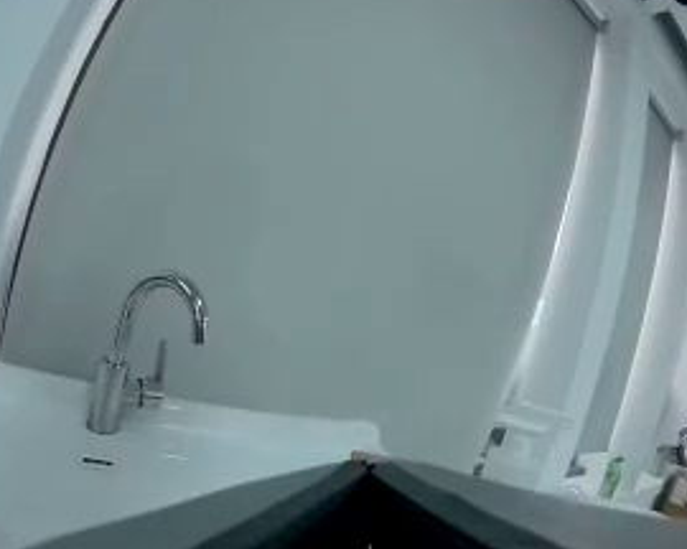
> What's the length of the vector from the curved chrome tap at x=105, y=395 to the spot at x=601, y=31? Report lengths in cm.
About 228 centimetres.
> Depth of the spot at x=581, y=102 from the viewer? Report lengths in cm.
About 141 centimetres.
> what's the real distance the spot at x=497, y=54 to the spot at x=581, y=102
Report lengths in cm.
About 58 centimetres.
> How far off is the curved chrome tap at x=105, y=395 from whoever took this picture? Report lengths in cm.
About 50 centimetres.
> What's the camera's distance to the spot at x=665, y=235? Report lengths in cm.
About 194 centimetres.
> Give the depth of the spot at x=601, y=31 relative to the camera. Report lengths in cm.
About 145 centimetres.
